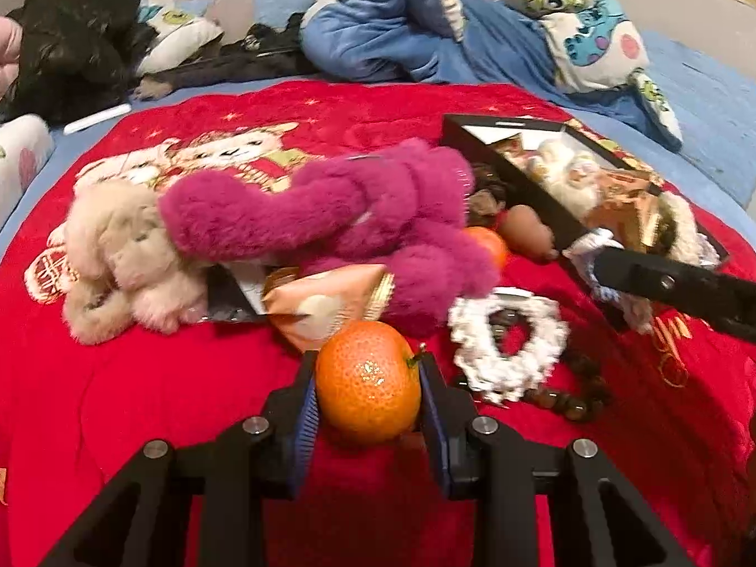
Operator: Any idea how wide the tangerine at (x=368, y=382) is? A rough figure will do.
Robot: 3 cm
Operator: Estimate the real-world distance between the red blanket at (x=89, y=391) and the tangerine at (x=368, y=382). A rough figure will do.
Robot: 14 cm
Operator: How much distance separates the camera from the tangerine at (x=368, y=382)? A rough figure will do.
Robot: 9 cm
